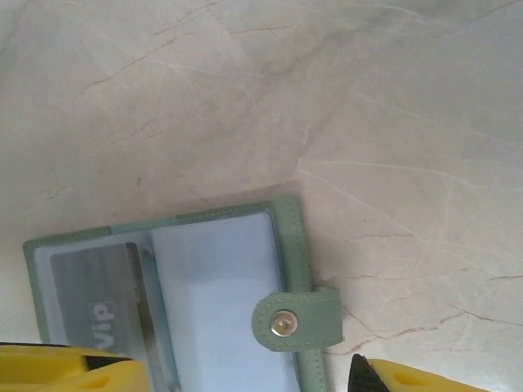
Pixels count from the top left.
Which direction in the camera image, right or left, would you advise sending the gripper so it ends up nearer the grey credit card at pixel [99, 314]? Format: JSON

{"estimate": "left"}

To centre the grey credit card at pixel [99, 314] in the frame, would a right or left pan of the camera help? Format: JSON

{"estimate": "left"}

